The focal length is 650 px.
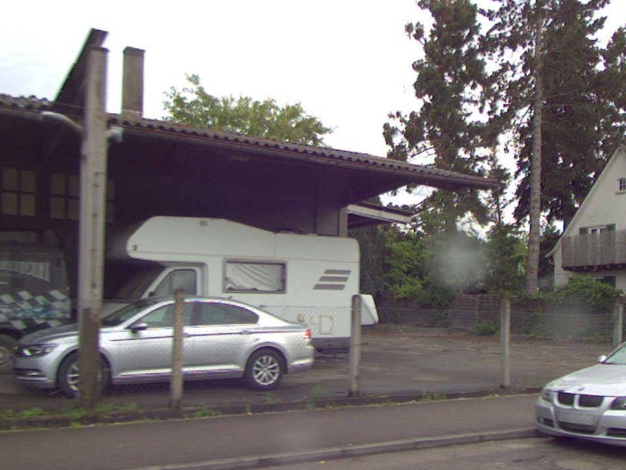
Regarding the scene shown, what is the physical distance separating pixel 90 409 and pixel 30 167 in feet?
24.7

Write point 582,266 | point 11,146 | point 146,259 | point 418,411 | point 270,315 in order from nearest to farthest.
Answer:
point 418,411, point 270,315, point 146,259, point 11,146, point 582,266

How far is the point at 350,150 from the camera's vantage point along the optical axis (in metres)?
13.8

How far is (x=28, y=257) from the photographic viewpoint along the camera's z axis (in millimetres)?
11459

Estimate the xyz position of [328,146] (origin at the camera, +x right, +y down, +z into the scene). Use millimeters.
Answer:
(301, -1655, 13145)

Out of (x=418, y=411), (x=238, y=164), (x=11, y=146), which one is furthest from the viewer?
(x=238, y=164)

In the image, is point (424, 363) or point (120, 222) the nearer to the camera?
point (120, 222)

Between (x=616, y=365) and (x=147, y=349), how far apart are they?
6296 mm

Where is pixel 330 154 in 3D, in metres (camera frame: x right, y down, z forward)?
(0.31, -1.31, 11.39)

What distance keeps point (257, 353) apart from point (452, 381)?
11.2ft

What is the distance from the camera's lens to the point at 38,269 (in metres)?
11.5

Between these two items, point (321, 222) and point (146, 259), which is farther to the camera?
point (321, 222)

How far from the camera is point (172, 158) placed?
13702 mm

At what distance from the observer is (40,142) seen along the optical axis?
13.5 metres

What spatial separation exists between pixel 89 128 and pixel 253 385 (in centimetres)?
393

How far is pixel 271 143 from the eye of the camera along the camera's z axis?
1106 cm

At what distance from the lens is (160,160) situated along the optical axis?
14614mm

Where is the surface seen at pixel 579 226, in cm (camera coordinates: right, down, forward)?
(1453, -44, 3586)

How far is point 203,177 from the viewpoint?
15.7m

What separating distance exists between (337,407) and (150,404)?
260cm

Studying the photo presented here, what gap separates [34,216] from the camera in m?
13.8

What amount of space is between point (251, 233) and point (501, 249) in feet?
137

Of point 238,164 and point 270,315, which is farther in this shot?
point 238,164
